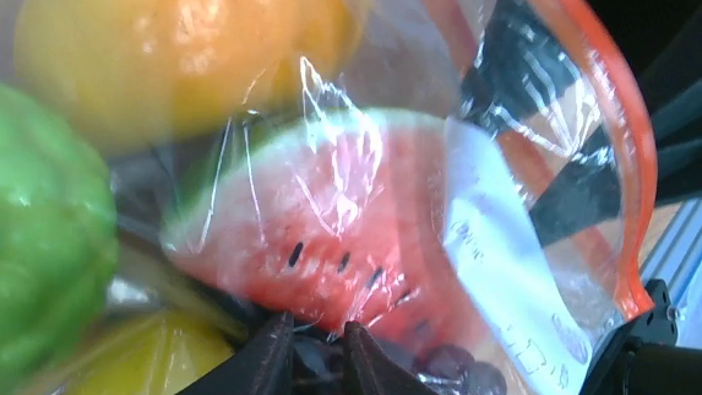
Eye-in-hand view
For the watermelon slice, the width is 0.076 meters.
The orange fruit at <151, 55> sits 0.126 meters from the camera.
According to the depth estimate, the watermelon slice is 0.132 meters from the camera.
